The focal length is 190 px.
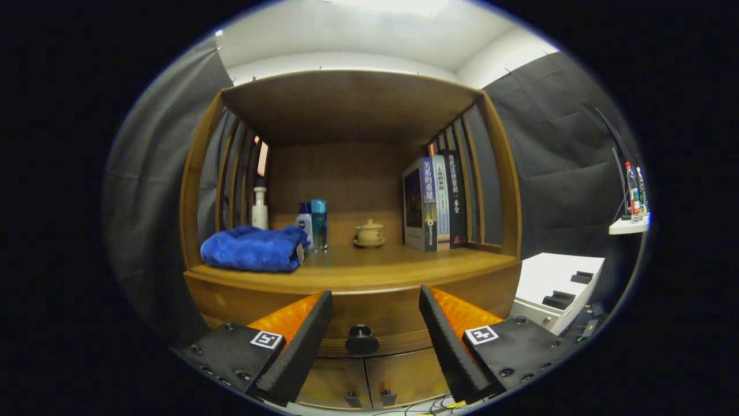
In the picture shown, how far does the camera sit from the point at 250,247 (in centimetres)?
24.7

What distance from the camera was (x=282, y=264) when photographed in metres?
0.245

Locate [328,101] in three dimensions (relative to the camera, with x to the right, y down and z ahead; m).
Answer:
(-0.103, -0.291, 0.342)

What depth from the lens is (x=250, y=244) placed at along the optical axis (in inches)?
9.98

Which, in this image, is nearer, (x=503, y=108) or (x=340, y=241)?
(x=340, y=241)

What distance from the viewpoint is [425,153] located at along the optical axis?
2.063 feet

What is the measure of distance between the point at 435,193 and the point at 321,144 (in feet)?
1.365

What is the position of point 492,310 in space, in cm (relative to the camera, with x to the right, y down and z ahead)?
(21.1, 19.6, 24.9)

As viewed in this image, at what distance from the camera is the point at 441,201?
428mm

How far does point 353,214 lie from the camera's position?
0.595 metres

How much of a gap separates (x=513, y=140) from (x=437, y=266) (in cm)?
128.1

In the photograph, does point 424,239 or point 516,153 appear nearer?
point 424,239

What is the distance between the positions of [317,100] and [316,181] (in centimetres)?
30.5

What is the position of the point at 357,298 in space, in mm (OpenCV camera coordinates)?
(-22, 119, 216)

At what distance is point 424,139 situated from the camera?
563 millimetres

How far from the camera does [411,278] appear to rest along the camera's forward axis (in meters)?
0.242

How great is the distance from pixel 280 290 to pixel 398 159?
564 mm

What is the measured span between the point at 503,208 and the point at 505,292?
17.7cm

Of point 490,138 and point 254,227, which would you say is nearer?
point 490,138

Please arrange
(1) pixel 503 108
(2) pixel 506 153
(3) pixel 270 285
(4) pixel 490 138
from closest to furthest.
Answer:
1. (3) pixel 270 285
2. (2) pixel 506 153
3. (4) pixel 490 138
4. (1) pixel 503 108

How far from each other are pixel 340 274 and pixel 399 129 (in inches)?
18.45

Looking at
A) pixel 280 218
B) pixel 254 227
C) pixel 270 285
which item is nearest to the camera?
pixel 270 285

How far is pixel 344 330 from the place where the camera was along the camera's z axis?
21.0cm
